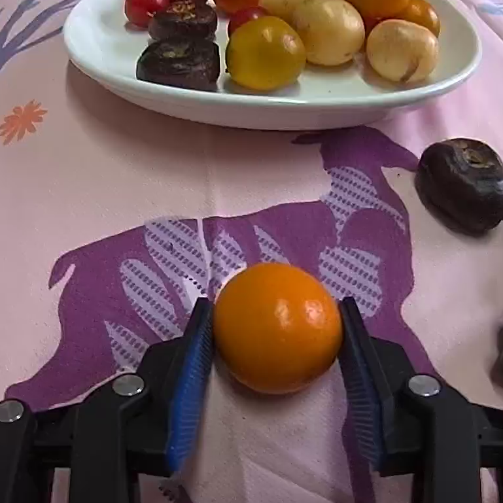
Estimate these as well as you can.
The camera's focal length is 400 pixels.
If an object sitting exactly at the photo's centre swapped places with the white plate at 375,97, which way would the white plate at 375,97 move, left or right?
left
If I poke the white plate at 375,97 on its right side, will it slide toward the centre of the photo?
yes
